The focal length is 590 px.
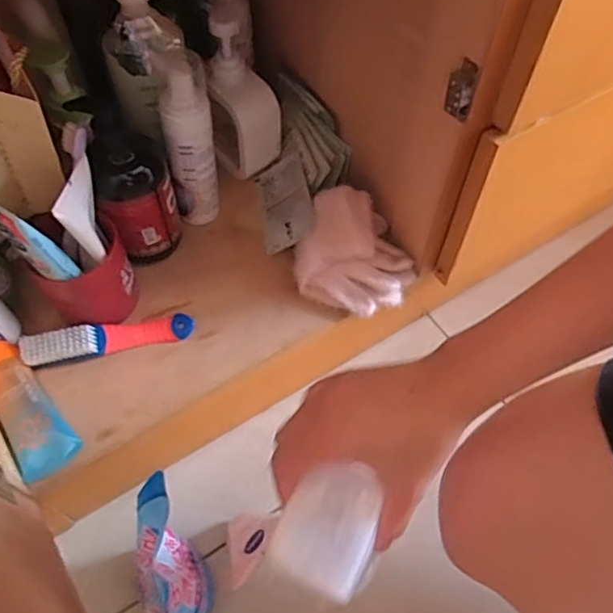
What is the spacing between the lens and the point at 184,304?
0.60 m

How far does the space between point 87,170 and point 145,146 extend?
0.06 m

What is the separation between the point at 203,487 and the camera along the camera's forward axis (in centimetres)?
63.4

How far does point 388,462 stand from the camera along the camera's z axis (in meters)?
0.38

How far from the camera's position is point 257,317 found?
593 mm

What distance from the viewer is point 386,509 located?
38.8cm

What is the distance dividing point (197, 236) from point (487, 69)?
0.35 meters

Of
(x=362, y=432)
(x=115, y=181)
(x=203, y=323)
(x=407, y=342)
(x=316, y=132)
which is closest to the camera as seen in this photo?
(x=362, y=432)

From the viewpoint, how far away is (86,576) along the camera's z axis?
58.5cm

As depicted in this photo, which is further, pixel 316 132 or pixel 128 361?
pixel 316 132

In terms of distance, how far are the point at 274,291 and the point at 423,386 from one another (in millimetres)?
255

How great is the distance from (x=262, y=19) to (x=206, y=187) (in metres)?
0.20

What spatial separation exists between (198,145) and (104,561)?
1.381 feet

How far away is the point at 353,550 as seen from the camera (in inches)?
15.10

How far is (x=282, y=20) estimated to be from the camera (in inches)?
23.81

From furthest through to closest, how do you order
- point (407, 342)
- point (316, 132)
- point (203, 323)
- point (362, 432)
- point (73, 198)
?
point (407, 342) → point (316, 132) → point (203, 323) → point (73, 198) → point (362, 432)

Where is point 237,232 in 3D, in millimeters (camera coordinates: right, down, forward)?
(-75, -81, 646)

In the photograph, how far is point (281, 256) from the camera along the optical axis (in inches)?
24.35

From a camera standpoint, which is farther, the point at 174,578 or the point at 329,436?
the point at 174,578

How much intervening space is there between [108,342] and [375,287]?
10.37 inches

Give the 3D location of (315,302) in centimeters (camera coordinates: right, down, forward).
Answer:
(0.9, -0.4, 60.1)

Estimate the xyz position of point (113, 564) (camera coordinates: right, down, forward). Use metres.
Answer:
(-0.194, 0.259, 0.606)

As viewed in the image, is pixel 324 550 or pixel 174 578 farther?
pixel 174 578
